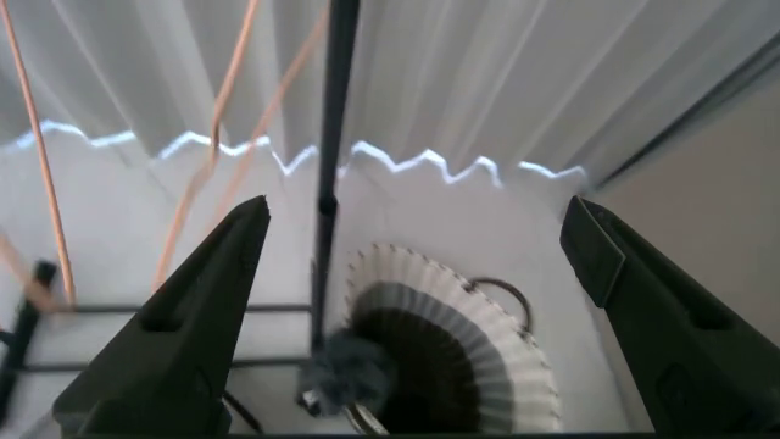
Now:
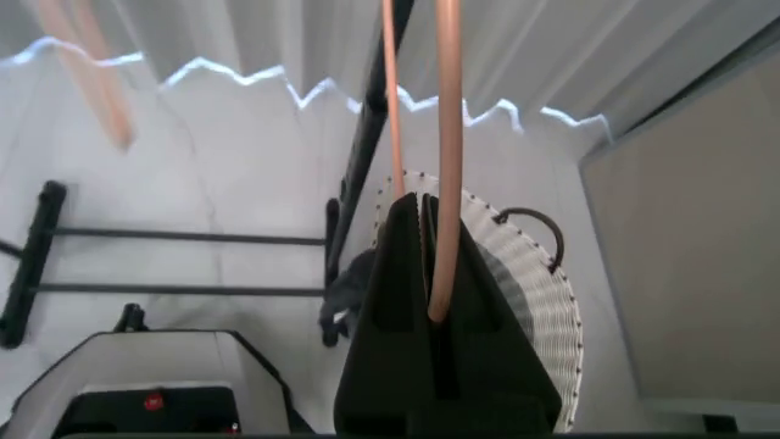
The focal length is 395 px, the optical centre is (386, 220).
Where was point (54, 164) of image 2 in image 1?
[46, 241]
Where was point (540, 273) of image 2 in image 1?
[513, 340]
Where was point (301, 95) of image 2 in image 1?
[286, 163]
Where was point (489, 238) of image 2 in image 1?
[462, 304]
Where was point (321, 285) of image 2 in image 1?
[307, 354]
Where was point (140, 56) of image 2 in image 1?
[132, 134]
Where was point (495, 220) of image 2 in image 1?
[465, 288]
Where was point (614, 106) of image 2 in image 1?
[591, 157]
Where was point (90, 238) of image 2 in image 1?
[78, 313]
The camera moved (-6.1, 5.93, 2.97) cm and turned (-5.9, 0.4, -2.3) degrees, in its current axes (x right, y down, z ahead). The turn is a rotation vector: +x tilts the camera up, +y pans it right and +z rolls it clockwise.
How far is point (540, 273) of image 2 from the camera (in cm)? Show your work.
Same point in image 1: (513, 340)
Lens distortion: small
Corrected for the turn = (513, 340) rotated by (5.9, -0.4, 2.3) degrees = (503, 301)
Disparity in x = 503 - 540 = -37 px
Pixels from centre = 503 - 386 = 117 px
Depth = (focal length · move right - pixels from centre · move ahead) / disparity = (395 · (-6.1) - 117 · 2.97) / (-37) = (-2409.5 - 347.49) / (-37) = -2756.99 / (-37) = 74.5 cm
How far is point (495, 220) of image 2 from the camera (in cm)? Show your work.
Same point in image 1: (465, 288)
Lens distortion: small
Corrected for the turn = (465, 288) rotated by (5.9, -0.4, 2.3) degrees = (459, 250)
Disparity in x = 459 - 495 = -36 px
Pixels from centre = 459 - 386 = 73 px
Depth = (focal length · move right - pixels from centre · move ahead) / disparity = (395 · (-6.1) - 73 · 2.97) / (-36) = (-2409.5 - 216.81) / (-36) = -2626.31 / (-36) = 73.0 cm
